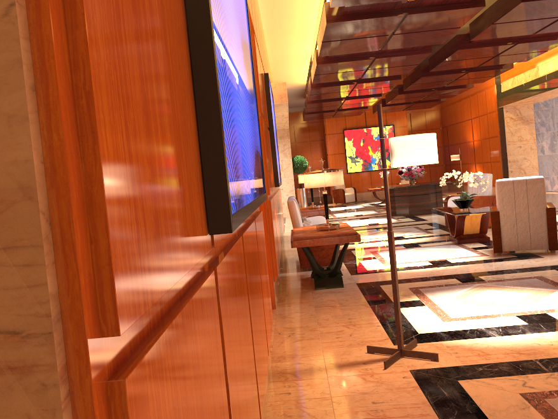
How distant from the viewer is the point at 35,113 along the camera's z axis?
58 centimetres

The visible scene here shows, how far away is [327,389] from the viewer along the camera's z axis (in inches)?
130

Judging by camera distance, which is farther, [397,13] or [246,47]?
[397,13]

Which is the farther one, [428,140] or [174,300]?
[428,140]

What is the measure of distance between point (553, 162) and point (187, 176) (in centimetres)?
1868

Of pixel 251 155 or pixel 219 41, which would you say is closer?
pixel 219 41

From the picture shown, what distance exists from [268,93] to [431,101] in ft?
43.6

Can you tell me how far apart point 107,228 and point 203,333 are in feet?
1.90

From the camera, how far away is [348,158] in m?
22.2

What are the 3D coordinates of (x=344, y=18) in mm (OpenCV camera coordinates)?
(896, -2605, 7677)

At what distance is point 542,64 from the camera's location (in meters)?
14.5

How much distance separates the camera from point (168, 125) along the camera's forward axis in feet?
3.33

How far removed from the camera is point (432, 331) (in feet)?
13.9

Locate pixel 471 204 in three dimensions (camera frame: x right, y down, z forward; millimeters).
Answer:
(3187, -80, 9355)

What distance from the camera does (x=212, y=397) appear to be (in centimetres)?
120

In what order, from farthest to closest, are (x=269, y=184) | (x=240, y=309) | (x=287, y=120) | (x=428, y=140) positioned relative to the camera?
(x=287, y=120)
(x=269, y=184)
(x=428, y=140)
(x=240, y=309)

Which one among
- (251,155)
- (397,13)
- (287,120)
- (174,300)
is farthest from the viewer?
(287,120)

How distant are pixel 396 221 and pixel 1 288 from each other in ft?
41.4

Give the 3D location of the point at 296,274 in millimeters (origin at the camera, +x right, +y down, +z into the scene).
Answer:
(218, 828, 7179)

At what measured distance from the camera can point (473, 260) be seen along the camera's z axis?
7.01 meters

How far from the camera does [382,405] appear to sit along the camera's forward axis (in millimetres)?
3006

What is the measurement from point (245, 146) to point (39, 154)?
1546 millimetres

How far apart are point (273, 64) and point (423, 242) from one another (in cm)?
751
